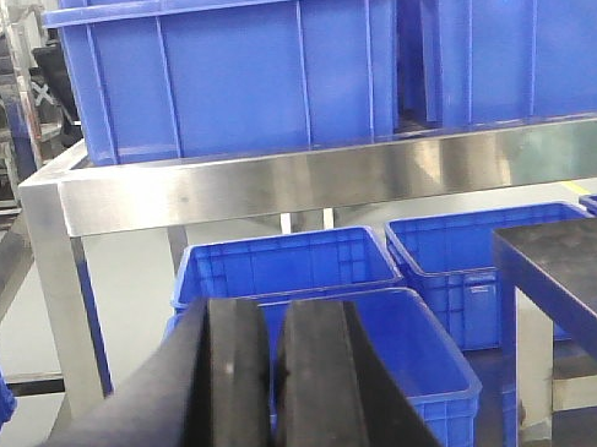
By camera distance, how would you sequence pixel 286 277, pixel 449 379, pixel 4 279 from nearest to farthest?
1. pixel 449 379
2. pixel 4 279
3. pixel 286 277

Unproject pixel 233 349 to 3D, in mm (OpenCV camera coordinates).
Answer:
(-11, 21, 102)

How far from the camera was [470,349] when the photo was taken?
1227 millimetres

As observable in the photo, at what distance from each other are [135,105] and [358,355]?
1.823ft

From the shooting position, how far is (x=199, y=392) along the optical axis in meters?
0.09

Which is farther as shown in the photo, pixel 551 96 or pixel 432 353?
pixel 432 353

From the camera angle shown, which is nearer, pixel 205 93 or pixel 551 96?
pixel 205 93

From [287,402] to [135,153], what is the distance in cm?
56.8

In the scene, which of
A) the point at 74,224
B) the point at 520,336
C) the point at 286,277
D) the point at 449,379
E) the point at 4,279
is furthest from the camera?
the point at 286,277

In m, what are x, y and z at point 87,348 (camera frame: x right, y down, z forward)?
(-0.216, 0.129, 0.613)

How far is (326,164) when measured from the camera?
1.925ft

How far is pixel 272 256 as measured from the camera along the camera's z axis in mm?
1375

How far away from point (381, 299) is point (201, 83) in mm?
625

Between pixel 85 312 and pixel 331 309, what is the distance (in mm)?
544

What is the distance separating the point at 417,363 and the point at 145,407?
1.01 m

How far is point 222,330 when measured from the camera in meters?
0.11

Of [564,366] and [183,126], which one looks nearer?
[183,126]

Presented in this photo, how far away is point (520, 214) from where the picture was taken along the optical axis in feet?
4.74

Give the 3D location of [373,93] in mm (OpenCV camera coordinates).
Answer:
(76, -132, 618)

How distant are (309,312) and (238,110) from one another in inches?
20.72

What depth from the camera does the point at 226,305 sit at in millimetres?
114

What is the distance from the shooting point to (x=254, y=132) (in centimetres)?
62.2

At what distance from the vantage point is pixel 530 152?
60.2cm
